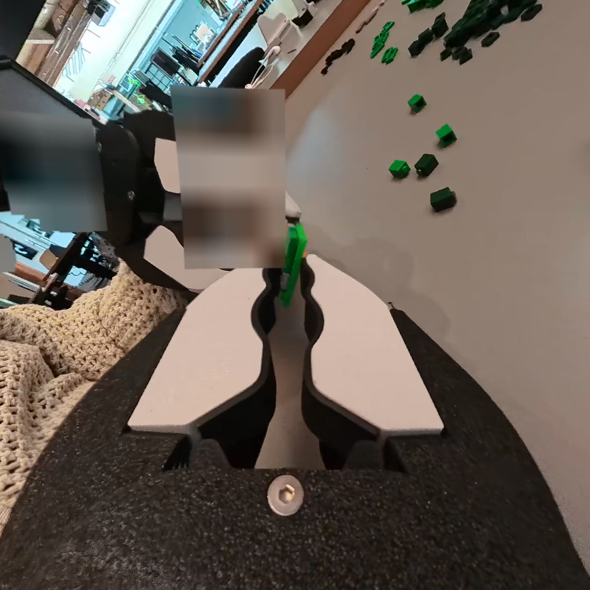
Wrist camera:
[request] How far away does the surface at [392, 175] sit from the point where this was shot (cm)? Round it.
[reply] 21 cm
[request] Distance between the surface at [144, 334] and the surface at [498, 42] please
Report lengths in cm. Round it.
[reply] 39 cm
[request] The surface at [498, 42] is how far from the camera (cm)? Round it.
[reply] 20 cm
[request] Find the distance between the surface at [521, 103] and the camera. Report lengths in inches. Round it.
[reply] 7 in
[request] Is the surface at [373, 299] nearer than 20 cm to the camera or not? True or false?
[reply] true
